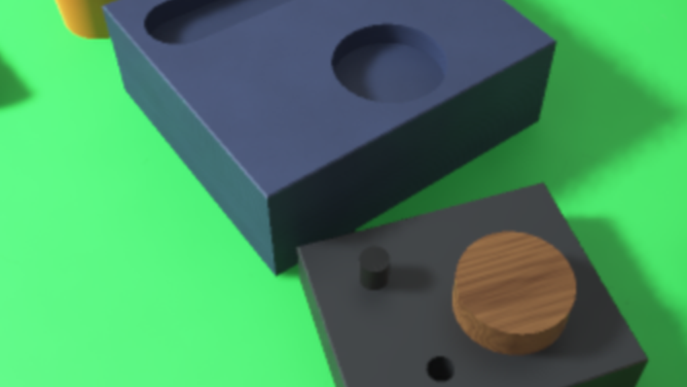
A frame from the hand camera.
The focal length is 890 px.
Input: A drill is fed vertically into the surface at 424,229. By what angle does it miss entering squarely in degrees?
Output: 0°
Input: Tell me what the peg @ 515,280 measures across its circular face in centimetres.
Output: 3.4 centimeters
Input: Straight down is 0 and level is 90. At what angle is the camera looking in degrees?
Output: 39°
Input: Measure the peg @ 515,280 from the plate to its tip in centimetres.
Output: 1.2 centimeters
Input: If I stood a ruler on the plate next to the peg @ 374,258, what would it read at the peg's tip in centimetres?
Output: 1.0 centimeters
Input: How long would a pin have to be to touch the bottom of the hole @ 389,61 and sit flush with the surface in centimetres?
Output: 0.9 centimeters
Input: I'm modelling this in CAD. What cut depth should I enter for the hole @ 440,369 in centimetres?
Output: 1.3 centimeters
